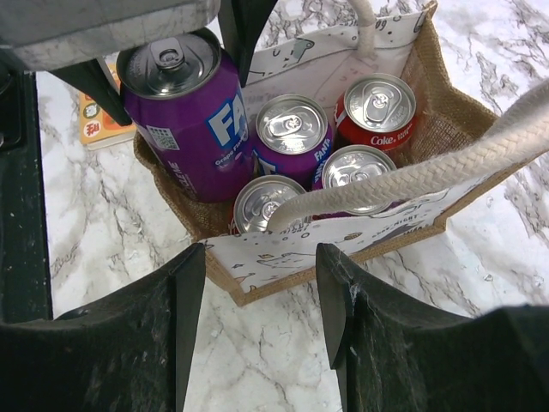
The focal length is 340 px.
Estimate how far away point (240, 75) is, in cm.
19.4
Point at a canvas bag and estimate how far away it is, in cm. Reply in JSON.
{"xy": [446, 112], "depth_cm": 23.2}
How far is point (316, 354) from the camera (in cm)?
30.6
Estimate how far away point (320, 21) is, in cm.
43.8
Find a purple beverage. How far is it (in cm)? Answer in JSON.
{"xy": [194, 130], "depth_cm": 17.8}
